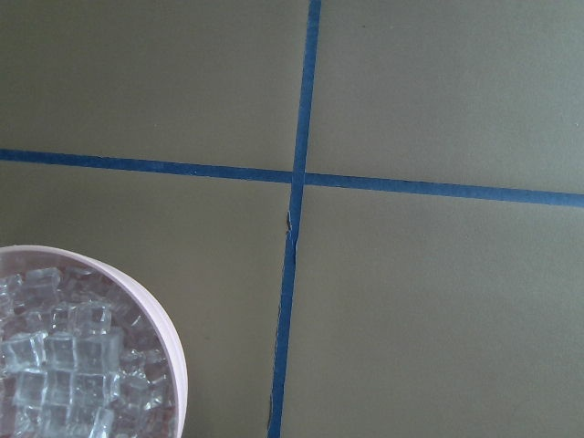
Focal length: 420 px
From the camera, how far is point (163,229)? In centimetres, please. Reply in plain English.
Point (163,229) is at a depth of 36.2 cm.

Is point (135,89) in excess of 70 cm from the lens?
No.

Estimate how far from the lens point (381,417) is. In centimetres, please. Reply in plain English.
The picture puts point (381,417) at a depth of 34.2 cm.

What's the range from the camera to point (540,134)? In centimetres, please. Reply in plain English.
In this image, the depth of point (540,134) is roughly 34.4 cm.

